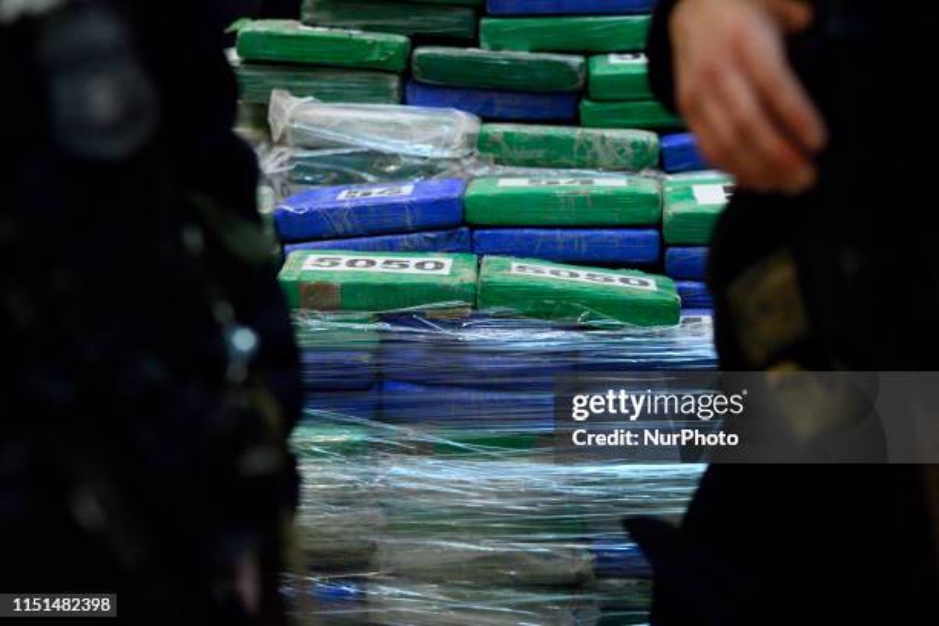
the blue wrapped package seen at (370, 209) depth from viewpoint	1.67 m
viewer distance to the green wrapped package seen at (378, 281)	1.50 m
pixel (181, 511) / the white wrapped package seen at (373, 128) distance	0.97 m
